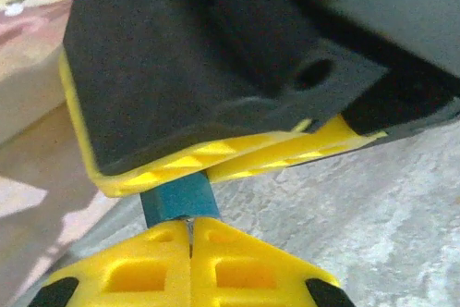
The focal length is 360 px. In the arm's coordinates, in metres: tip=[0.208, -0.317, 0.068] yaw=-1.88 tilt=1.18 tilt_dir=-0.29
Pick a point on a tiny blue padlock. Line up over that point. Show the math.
Tiny blue padlock: pixel (179, 200)
Spot straight below the gripper: (191, 241)
Gap right in the picture ≈ -0.002 m
Gap up in the picture ≈ 0.007 m
Picture right, in the arm's axes = (cos(yaw), sin(yaw)) = (cos(-1.88), sin(-1.88)) = (-0.304, -0.953)
Picture up, in the arm's axes = (-sin(yaw), cos(yaw)) = (0.953, -0.304)
Move = gap right × picture right + gap up × picture up = -0.002 × (-0.304, -0.953) + 0.007 × (0.953, -0.304) = (0.007, 0.000) m
Target = tip + move = (0.208, -0.317) + (0.007, 0.000) = (0.215, -0.317) m
Distance to move = √(0.007² + 0.000²) = 0.007 m
Lined up before moving (within 0.02 m)? 0.007 < 0.02, so yes
